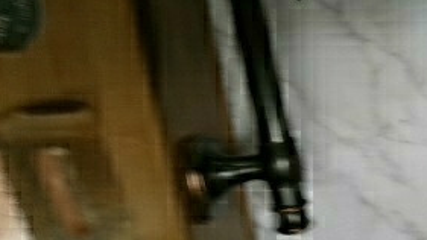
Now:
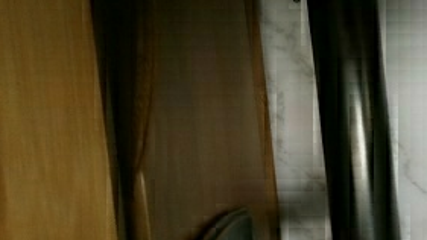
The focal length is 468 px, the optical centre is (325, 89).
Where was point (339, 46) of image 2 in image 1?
[251, 36]
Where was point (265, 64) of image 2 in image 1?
[218, 58]
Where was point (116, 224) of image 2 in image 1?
[153, 114]
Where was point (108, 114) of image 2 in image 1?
[146, 68]
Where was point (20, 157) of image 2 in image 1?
[107, 90]
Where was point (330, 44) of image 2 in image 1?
[247, 36]
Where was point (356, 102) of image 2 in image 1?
[262, 63]
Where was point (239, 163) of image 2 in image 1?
[206, 110]
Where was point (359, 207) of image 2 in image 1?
[267, 115]
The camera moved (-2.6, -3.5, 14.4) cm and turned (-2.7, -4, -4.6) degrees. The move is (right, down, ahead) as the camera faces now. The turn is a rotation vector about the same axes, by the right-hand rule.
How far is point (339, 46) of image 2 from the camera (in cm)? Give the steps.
Match in image 1: (251, 36)
Lens distortion: small
Without the rotation = (251, 36) rotated by (2.7, 4, 4.6) degrees = (289, 10)
Disparity in x = 289 - 339 = -50 px
Pixels from centre = 289 - 325 = -36 px
Depth = (focal length × move right - pixels from centre × move ahead) / disparity = (468 × (-2.6) - (-36) × 14.4) / (-50) = (-1216.8 - (-518.4)) / (-50) = -698.4 / (-50) = 14.0 cm
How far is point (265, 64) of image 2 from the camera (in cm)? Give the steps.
Match in image 1: (218, 58)
Lens distortion: small
Without the rotation = (218, 58) rotated by (2.7, 4, 4.6) degrees = (255, 29)
Disparity in y = 29 - 64 = -35 px
Pixels from centre = 29 - 89 = -60 px
Depth = (focal length × move down - pixels from centre × move ahead) / disparity = (468 × (-3.5) - (-60) × 14.4) / (-35) = (-1638 - (-864)) / (-35) = -774 / (-35) = 22.1 cm
